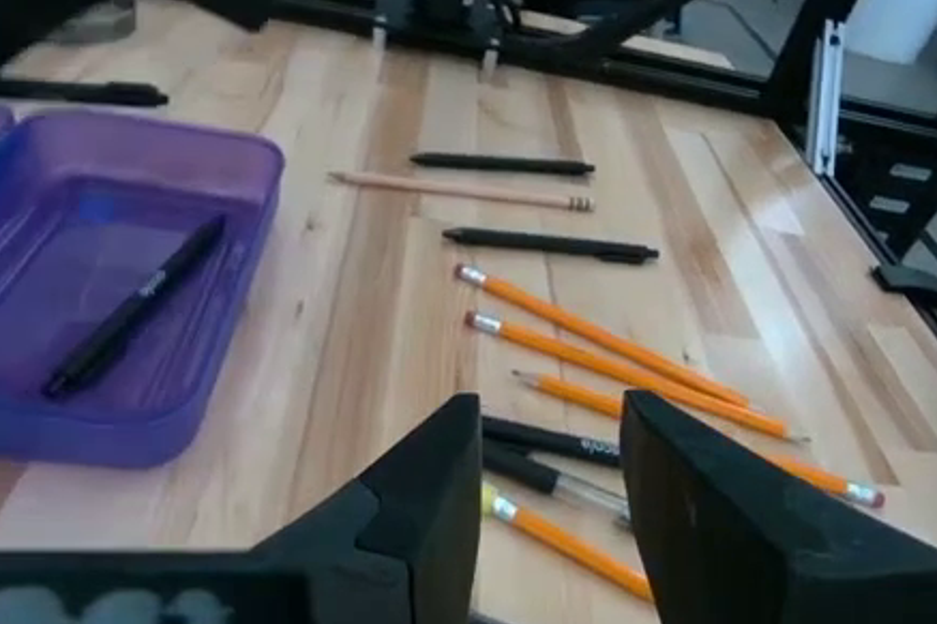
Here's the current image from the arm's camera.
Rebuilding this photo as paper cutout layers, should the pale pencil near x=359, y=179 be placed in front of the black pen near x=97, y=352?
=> No.
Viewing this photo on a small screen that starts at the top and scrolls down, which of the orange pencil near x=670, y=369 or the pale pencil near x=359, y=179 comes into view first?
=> The pale pencil.
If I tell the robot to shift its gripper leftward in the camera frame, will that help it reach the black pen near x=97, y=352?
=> Yes.
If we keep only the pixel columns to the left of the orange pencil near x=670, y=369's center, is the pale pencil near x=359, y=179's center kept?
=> Yes.
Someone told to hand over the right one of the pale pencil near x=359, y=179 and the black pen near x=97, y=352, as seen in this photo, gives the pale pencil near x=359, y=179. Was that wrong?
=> No.
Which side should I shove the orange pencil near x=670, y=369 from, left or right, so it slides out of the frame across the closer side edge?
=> Left.
